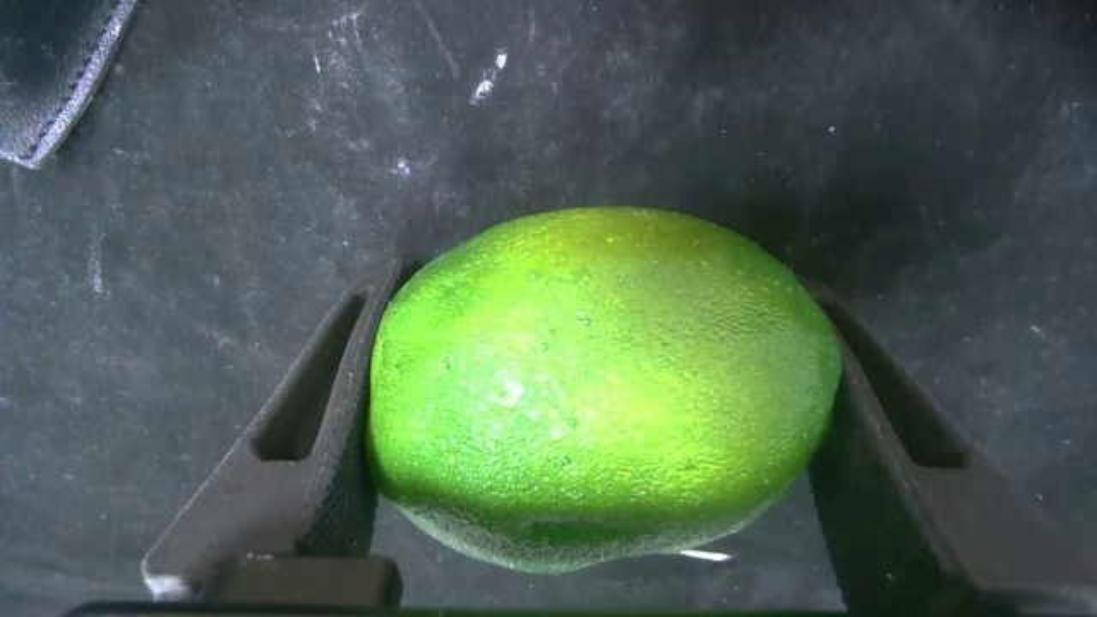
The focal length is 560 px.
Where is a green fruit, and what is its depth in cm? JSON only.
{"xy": [599, 386], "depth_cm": 7.4}
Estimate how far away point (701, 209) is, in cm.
11.2
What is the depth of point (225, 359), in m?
0.137
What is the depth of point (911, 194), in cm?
10.8
